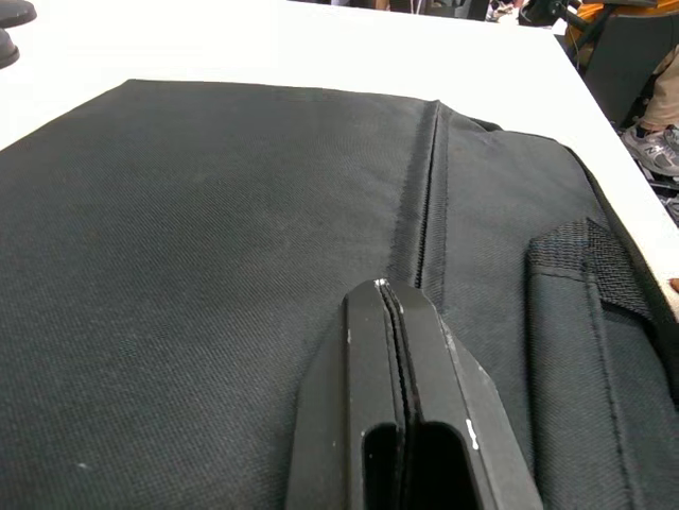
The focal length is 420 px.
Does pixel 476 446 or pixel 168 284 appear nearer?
pixel 476 446

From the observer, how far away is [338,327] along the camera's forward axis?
0.076 meters

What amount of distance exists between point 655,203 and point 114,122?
26.6cm

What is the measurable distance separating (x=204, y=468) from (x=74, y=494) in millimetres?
21

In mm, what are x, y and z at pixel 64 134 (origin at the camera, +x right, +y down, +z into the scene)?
(-132, -58, 200)

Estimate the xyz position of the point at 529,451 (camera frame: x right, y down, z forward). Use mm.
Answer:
(40, 41, 86)

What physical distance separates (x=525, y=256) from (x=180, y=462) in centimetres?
11.7

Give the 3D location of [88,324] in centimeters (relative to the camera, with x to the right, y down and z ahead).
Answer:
(-5.9, 1.7, 9.8)

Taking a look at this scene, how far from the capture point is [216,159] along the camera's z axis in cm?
17.0

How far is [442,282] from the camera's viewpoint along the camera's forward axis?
0.386 feet

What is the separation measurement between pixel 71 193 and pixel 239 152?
0.209 ft

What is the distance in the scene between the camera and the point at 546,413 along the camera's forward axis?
3.59 inches

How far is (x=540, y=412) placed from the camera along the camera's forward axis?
0.092 meters

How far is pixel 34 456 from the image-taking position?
0.246 feet

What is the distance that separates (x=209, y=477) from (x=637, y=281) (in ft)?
0.444

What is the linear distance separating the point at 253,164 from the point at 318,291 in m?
0.079

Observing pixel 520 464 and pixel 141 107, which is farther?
pixel 141 107

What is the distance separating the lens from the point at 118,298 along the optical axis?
0.105m

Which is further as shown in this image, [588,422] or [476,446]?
[588,422]

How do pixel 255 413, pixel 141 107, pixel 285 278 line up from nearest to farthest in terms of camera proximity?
pixel 255 413 → pixel 285 278 → pixel 141 107

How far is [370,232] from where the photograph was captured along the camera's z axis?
0.131 m

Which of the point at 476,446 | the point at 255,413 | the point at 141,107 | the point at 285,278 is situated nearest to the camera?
the point at 476,446

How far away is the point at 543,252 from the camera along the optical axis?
135mm
